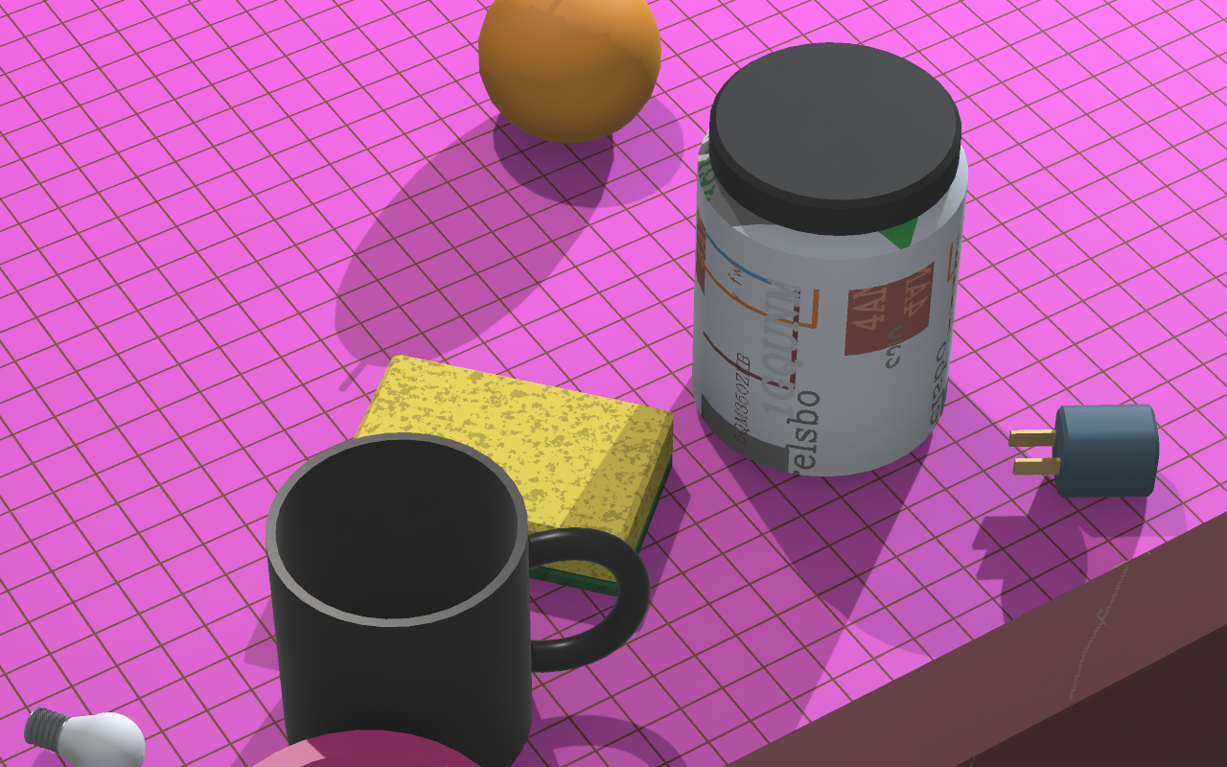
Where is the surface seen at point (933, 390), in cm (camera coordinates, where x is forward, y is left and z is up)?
(111.5, -10.5, -0.2)

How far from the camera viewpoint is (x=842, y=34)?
128.5 cm

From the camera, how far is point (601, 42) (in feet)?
3.934

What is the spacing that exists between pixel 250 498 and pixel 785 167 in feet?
0.699

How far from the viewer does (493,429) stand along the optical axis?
110.4 cm

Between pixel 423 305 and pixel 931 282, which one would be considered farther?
pixel 423 305

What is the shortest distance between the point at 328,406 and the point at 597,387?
91mm

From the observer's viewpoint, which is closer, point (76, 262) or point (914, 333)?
point (914, 333)

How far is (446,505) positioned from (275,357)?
15.0 cm

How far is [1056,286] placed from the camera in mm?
1189

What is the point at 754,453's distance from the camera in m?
1.118

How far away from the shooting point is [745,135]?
105.7cm

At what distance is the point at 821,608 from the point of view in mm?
1084

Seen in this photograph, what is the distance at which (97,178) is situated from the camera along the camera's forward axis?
48.32 inches

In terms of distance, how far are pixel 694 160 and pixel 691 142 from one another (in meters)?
0.010

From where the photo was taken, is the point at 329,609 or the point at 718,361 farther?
the point at 718,361

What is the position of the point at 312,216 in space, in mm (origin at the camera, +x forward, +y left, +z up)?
(1214, 107, 60)
